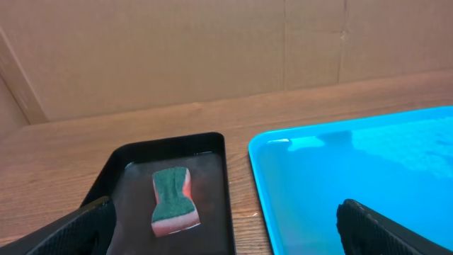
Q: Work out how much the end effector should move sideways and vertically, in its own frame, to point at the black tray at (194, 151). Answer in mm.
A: Go 58 millimetres left and 142 millimetres down.
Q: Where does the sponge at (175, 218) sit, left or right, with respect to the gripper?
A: My answer: left.
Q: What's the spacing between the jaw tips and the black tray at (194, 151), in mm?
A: It measures 313 millimetres.
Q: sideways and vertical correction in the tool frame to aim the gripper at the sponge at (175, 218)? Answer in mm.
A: It's 60 millimetres left and 139 millimetres down in the gripper's frame.
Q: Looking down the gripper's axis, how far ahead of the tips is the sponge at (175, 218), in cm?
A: 12.2 centimetres in the pointing direction.
